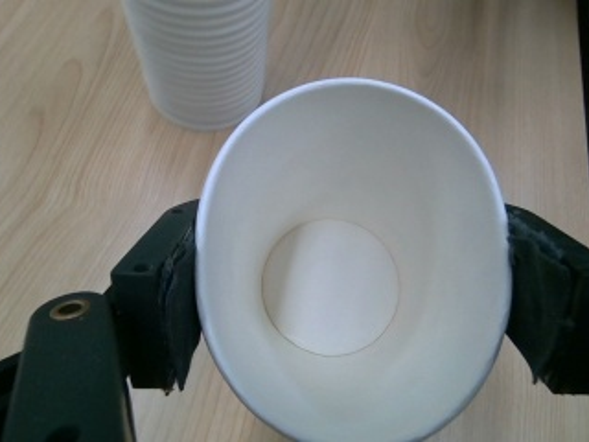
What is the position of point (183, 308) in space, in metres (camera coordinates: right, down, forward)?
(-0.022, 0.017, 0.078)

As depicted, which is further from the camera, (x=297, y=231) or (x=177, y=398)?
(x=177, y=398)

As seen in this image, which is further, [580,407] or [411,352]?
[580,407]

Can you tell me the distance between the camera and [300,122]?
0.322 feet

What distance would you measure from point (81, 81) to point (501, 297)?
261 millimetres

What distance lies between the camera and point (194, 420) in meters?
0.18

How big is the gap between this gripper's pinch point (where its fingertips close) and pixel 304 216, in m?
0.03

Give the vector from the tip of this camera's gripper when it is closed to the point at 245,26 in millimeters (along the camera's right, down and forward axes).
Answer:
(-35, -93, 77)

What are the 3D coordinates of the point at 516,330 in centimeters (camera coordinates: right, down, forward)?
(4.8, 2.4, 8.4)

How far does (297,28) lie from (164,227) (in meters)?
0.25

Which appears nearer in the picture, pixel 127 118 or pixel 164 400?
pixel 164 400

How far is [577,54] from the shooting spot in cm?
32.0

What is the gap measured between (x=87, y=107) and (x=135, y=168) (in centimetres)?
5.2

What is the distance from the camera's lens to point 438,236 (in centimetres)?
10.4

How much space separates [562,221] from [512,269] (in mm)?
207

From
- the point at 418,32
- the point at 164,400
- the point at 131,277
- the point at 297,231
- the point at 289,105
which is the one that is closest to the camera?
the point at 131,277

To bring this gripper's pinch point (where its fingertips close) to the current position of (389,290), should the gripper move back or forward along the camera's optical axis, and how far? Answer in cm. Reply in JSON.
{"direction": "forward", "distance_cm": 2.1}

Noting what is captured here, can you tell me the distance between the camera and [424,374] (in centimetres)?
8.9

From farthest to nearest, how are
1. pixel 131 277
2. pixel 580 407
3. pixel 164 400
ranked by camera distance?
pixel 580 407 → pixel 164 400 → pixel 131 277

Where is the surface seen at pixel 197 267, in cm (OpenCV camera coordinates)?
(-2.0, 1.0, 8.2)

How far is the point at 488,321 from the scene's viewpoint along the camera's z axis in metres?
0.08

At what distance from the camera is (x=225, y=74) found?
0.21m

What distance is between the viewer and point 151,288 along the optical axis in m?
0.07

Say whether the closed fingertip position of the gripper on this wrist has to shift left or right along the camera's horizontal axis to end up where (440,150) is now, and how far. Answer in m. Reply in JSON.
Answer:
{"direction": "right", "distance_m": 0.023}

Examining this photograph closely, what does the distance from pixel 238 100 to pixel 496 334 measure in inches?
7.54

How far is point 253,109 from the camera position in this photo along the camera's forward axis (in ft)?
0.82

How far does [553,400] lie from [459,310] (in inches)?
6.45
